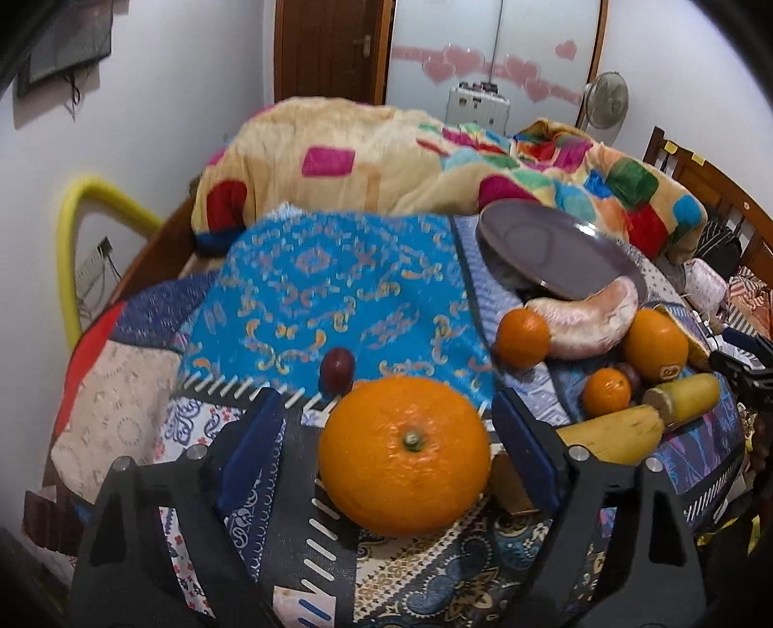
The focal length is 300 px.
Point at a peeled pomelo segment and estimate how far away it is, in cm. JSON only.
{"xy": [585, 319], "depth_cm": 17.1}
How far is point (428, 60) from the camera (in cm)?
139.4
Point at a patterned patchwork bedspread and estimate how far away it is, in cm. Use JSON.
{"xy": [338, 271], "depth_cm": 22.9}
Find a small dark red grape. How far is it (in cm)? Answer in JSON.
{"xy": [337, 368], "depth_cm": 15.0}
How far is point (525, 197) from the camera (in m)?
0.42
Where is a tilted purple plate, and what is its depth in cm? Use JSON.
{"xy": [546, 247], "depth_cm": 27.6}
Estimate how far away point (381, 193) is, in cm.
45.1
